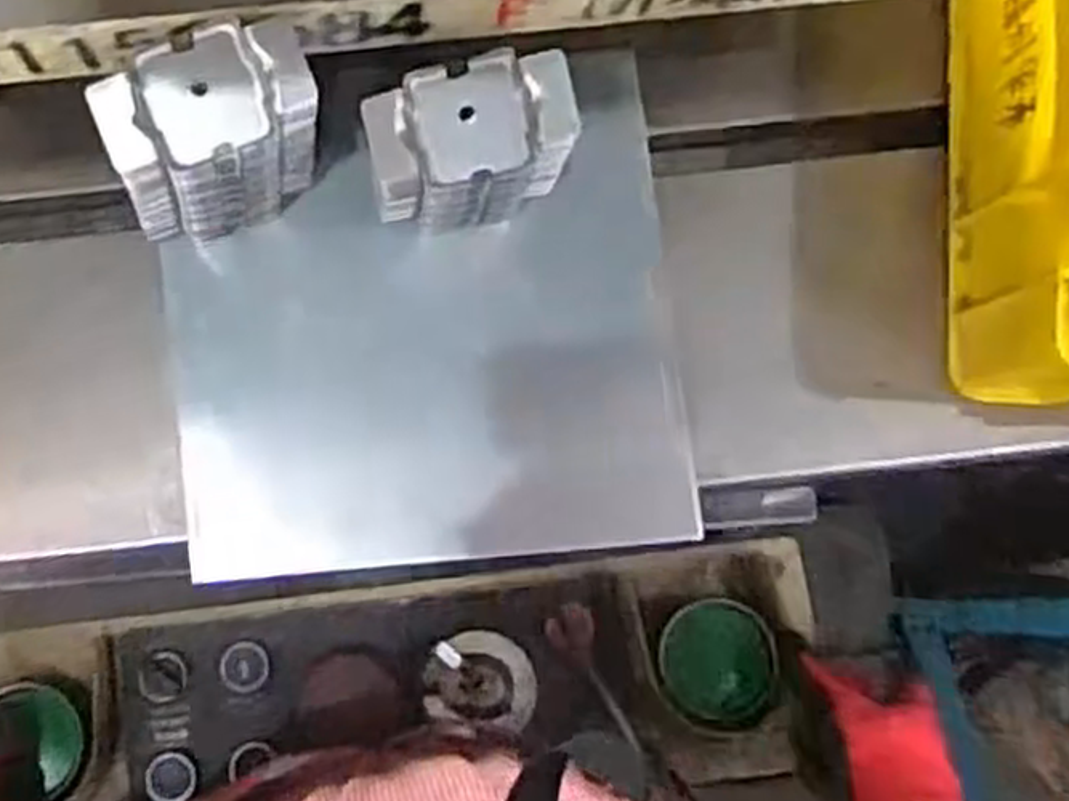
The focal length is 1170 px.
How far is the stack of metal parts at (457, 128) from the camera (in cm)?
57.5
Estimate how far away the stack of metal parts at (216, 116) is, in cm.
55.6
